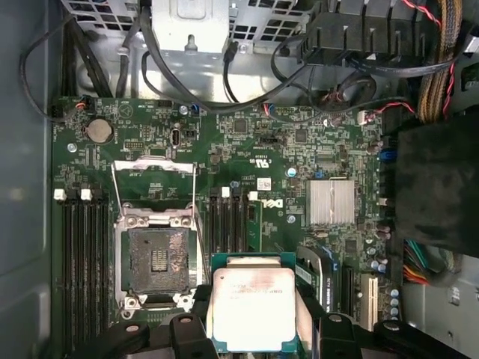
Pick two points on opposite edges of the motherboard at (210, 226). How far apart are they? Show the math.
True size: about 30.5 cm
Opposite edges: (51, 227), (387, 225)
Size in the image = sqrt((387 - 51)^2 + (227 - 225)^2) = 336 px
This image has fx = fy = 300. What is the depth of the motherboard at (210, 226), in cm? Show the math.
Depth = focal length * true size / size in the image = 300 * 30.5 / 336 = 27.2 cm
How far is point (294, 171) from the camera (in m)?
0.273
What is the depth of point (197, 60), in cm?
28.2
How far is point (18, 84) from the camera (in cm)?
20.8
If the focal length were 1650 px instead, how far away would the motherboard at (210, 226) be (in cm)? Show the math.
Depth = focal length * true size / size in the image = 1650 * 30.5 / 336 = 149.8 cm
